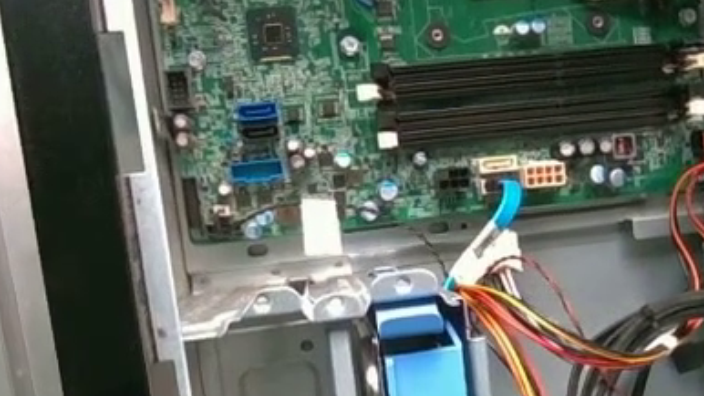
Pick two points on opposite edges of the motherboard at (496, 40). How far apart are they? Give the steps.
Actual size: about 24.8 cm
Edge pixels: (159, 40), (699, 40)
Size in the image = 699 - 159 = 540 px
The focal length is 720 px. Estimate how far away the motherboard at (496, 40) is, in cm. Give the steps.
Depth = focal length * actual size / size in the image = 720 * 24.8 / 540 = 33.1 cm
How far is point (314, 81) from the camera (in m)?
0.322
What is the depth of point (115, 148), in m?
0.166
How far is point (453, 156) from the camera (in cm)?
33.1
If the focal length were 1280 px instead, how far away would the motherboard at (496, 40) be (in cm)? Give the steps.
Depth = focal length * actual size / size in the image = 1280 * 24.8 / 540 = 58.8 cm
